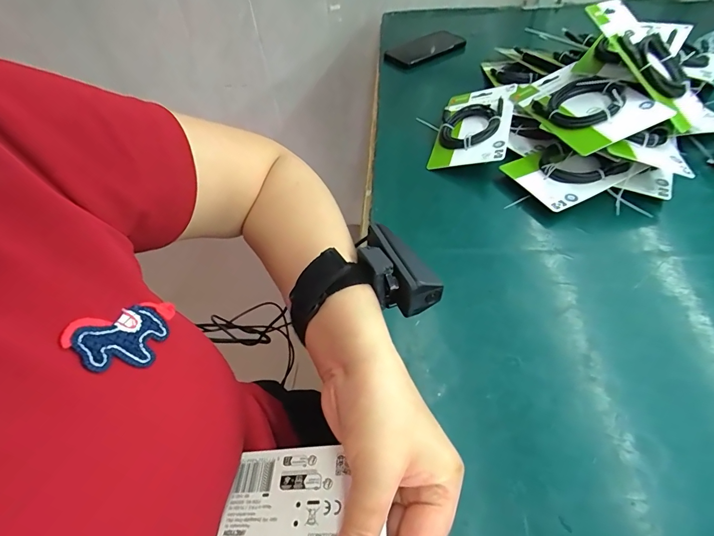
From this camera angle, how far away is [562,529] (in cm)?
25.5

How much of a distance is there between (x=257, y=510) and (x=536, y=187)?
1.432ft

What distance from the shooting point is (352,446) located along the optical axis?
0.19 meters

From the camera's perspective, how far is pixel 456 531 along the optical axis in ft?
0.86

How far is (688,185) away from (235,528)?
1.948 ft

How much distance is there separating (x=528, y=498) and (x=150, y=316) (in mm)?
274

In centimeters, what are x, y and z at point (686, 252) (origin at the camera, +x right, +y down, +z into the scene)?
(34.5, -1.6, 39.8)

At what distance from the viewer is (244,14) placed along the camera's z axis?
1061mm

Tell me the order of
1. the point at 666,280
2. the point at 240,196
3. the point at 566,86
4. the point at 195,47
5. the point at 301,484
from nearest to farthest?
the point at 301,484, the point at 240,196, the point at 666,280, the point at 566,86, the point at 195,47

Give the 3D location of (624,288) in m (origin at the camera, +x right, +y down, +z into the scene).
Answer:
(0.264, 0.021, 0.376)

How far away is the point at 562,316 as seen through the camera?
13.99 inches

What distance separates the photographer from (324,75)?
1.24m

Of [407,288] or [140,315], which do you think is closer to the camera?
[140,315]

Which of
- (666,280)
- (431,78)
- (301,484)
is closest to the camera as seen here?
(301,484)

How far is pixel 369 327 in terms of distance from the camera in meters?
0.23

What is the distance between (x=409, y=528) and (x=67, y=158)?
0.25 metres

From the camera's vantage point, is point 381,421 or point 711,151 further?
point 711,151

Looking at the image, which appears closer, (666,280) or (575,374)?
(575,374)

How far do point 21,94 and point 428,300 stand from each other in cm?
24.3

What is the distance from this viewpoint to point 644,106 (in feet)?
1.40

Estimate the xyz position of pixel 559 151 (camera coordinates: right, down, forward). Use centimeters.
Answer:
(26.0, -15.0, 48.9)

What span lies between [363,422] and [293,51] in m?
1.22

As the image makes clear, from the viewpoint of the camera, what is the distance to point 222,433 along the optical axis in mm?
219
